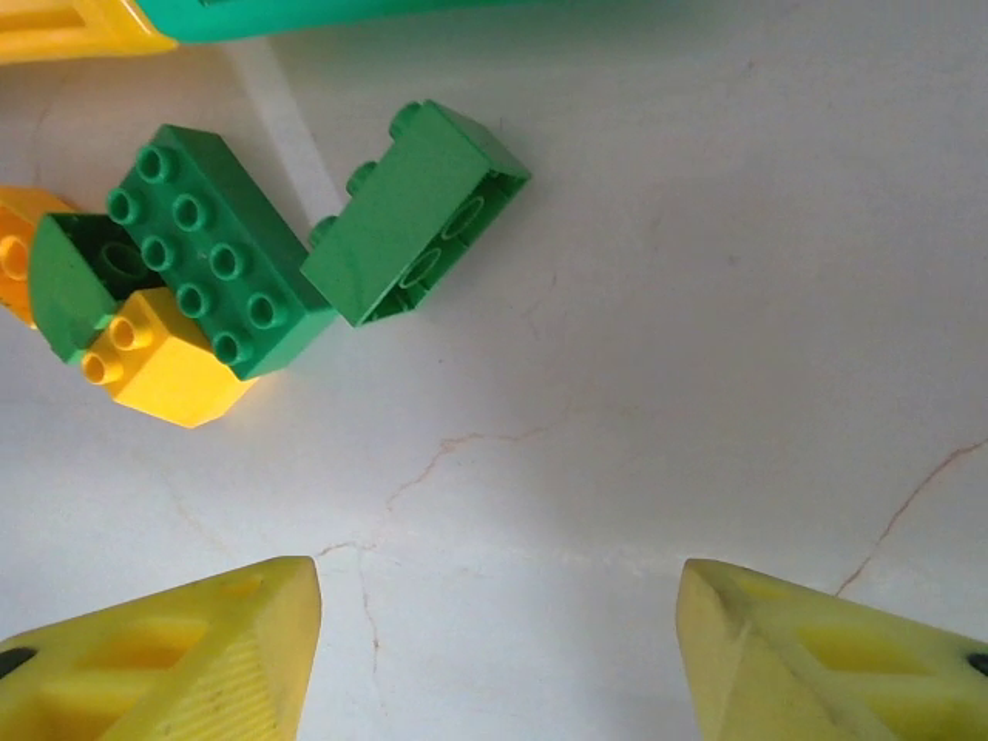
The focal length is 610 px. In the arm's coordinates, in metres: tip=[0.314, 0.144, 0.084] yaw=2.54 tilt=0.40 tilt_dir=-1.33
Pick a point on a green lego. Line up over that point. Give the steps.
Green lego: pixel (443, 181)
Spot straight below the gripper: (579, 448)
Offset right in the image ≈ -0.024 m
Offset up in the image ≈ 0.065 m
Image right, in the arm's axes = (cos(yaw), sin(yaw)) = (cos(2.54), sin(2.54)) = (-0.824, 0.566)
Image up, in the arm's axes = (-sin(yaw), cos(yaw)) = (-0.566, -0.824)
Move = offset right × image right + offset up × image up = -0.024 × (-0.824, 0.566) + 0.065 × (-0.566, -0.824) = (-0.017, -0.067) m
New position = tip + move = (0.314, 0.144) + (-0.017, -0.067) = (0.297, 0.077) m
Distance to move = √((-0.017)² + (-0.067)²) = 0.069 m
Lined up to begin with (within 0.02 m)? 0.069 ≥ 0.02, so no
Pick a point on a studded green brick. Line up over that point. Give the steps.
Studded green brick: pixel (87, 266)
Spot straight below the gripper: (579, 448)
Offset right in the image ≈ -0.127 m
Offset up in the image ≈ 0.047 m
Image right, in the arm's axes = (cos(yaw), sin(yaw)) = (cos(2.54), sin(2.54)) = (-0.824, 0.566)
Image up, in the arm's axes = (-sin(yaw), cos(yaw)) = (-0.566, -0.824)
Move = offset right × image right + offset up × image up = -0.127 × (-0.824, 0.566) + 0.047 × (-0.566, -0.824) = (0.078, -0.111) m
New position = tip + move = (0.314, 0.144) + (0.078, -0.111) = (0.392, 0.033) m
Distance to move = √(0.078² + (-0.111)²) = 0.136 m
Lined up to begin with (within 0.02 m)? 0.136 ≥ 0.02, so no
